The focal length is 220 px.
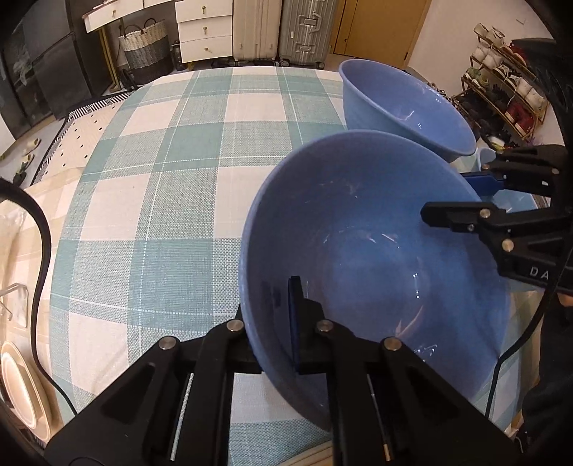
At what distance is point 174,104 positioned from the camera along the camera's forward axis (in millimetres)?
290

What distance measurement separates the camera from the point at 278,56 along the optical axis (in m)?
1.415

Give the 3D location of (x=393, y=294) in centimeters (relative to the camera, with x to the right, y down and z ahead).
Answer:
(9.5, 6.1, 16.1)

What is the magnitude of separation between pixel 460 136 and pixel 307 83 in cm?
28.0

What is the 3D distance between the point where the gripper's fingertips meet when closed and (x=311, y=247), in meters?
0.036

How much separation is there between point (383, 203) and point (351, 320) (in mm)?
96

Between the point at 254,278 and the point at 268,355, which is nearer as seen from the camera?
the point at 268,355

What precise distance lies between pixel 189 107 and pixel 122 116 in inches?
5.49

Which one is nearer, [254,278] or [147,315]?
[254,278]

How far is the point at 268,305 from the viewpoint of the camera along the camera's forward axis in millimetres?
96

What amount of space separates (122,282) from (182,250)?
7.3 cm

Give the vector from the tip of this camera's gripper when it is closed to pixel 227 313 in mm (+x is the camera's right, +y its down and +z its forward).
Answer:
(-44, 40, 36)

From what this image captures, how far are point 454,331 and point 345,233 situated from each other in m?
0.131

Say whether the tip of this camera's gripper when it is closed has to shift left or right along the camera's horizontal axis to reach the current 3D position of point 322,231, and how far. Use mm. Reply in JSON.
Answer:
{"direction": "right", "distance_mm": 31}

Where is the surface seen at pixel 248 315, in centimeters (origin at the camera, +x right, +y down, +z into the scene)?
(-1.2, 3.4, 7.4)

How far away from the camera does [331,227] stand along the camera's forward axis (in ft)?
0.537

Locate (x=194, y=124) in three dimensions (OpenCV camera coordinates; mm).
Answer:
(-121, -136, 267)

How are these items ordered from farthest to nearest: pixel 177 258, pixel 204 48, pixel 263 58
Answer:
pixel 263 58 > pixel 204 48 > pixel 177 258

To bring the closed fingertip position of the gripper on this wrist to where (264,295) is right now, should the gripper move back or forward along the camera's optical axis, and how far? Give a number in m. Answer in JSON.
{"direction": "back", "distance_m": 0.036}

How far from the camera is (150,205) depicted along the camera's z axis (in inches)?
8.05

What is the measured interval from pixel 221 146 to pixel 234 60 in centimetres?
167.4

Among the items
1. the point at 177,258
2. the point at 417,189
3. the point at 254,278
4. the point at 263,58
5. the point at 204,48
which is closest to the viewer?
the point at 254,278

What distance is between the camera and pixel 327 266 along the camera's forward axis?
0.161 m

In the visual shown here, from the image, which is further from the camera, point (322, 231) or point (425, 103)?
point (425, 103)

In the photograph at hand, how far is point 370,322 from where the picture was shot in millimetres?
152

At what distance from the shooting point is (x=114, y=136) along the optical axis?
0.827ft

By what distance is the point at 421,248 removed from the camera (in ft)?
0.541
